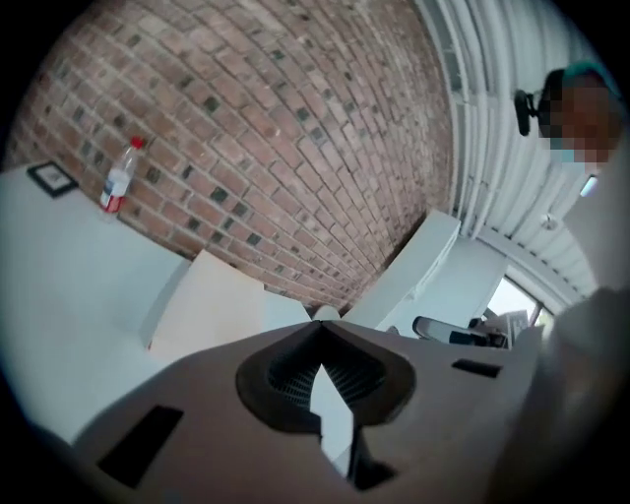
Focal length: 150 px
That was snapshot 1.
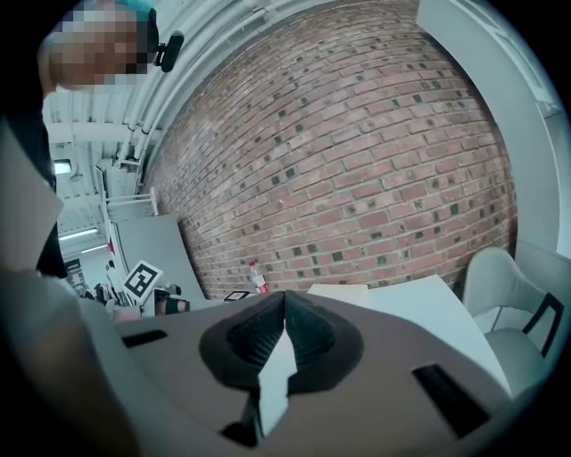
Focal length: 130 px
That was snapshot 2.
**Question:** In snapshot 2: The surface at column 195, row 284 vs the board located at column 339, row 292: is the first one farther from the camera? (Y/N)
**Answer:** Y

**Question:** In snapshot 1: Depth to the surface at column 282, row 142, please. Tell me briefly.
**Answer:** The depth is 15.3 in.

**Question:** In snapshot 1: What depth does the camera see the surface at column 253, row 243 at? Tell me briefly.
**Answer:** It's 20.2 in away.

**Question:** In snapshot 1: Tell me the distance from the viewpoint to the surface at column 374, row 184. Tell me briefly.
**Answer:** I'd estimate 26.3 in.

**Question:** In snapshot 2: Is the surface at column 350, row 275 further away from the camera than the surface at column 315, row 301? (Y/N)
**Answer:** Y

